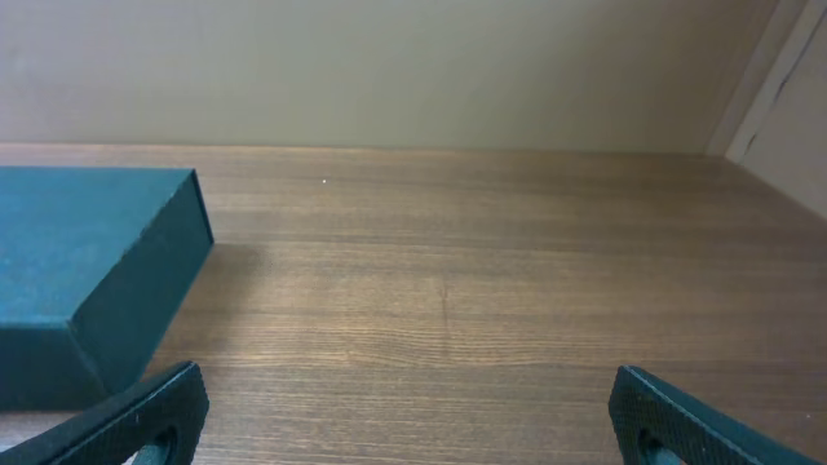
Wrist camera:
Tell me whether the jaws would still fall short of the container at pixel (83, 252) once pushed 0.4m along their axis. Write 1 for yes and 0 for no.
0
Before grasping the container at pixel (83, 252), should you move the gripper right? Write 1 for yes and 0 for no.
0
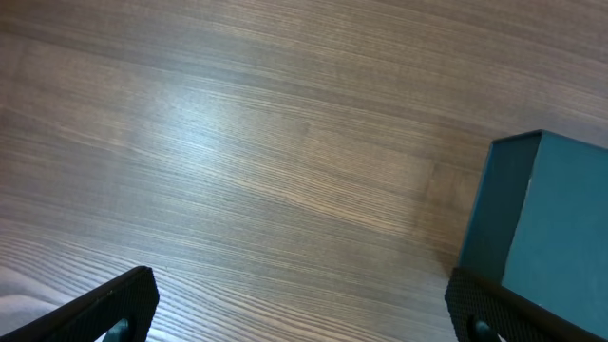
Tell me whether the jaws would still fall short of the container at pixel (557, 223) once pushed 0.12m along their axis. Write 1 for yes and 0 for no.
1
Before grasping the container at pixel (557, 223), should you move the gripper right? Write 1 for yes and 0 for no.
1
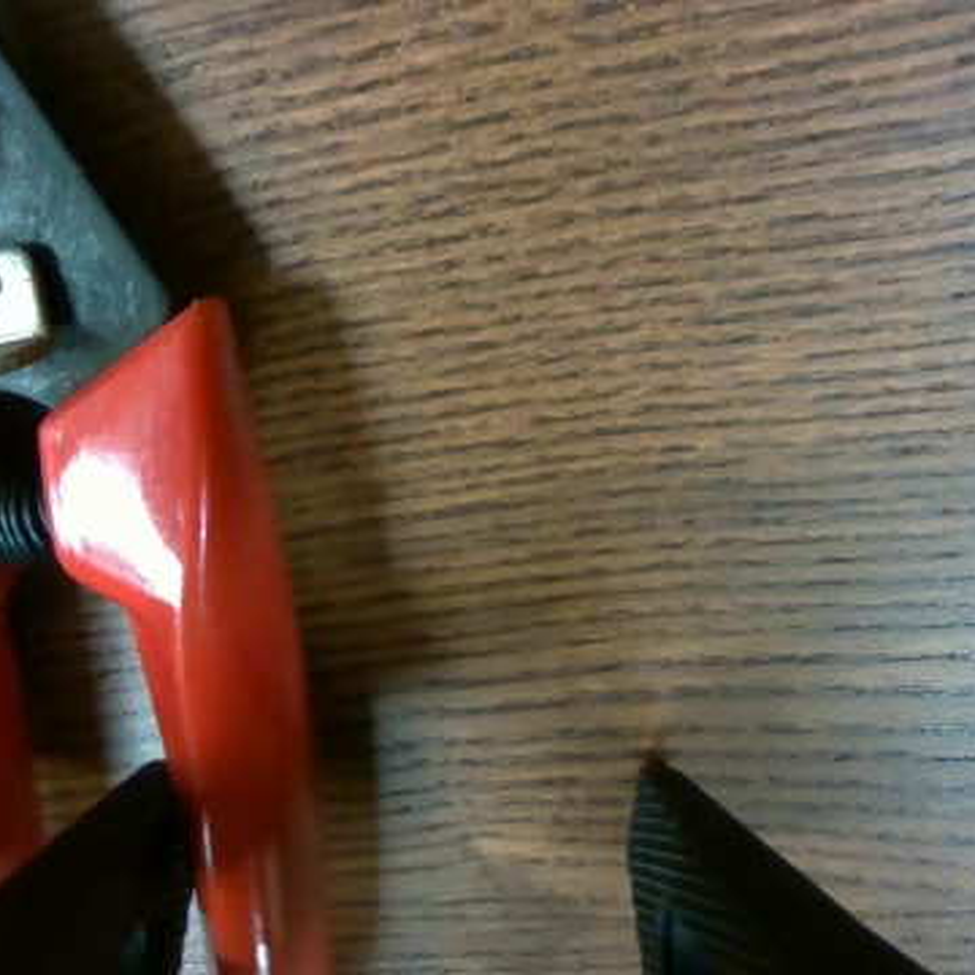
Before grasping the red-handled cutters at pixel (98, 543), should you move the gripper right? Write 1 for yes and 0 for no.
0
